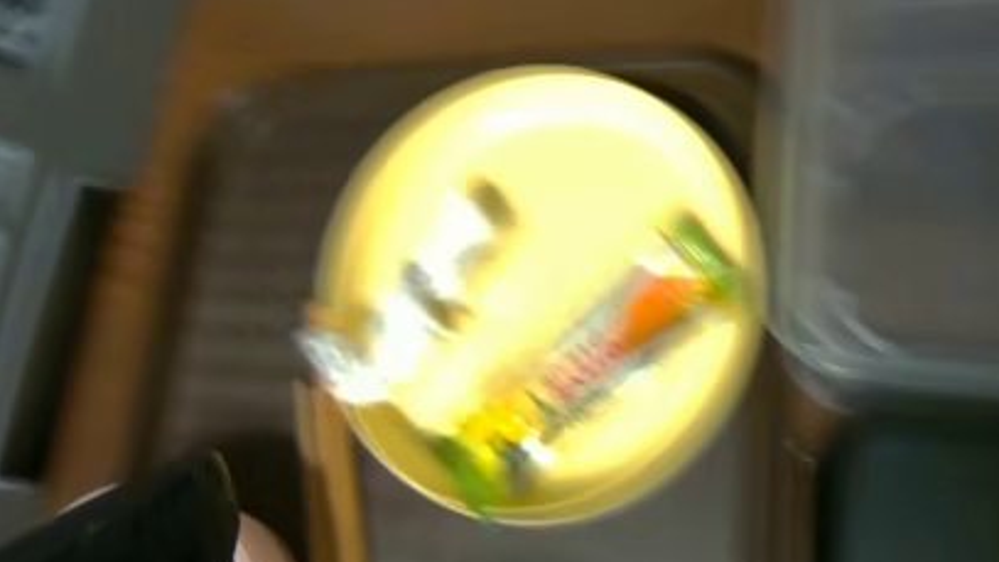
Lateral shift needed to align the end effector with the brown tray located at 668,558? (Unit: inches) That's 0.8 inches to the right.
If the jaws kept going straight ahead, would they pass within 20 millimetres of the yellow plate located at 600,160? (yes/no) No.
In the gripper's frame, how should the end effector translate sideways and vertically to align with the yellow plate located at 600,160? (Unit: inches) It's 0.3 inches to the left and 1.8 inches down.
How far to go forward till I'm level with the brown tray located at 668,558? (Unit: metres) About 0.155 metres.
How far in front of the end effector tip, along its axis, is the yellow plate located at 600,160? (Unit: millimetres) 257 millimetres.
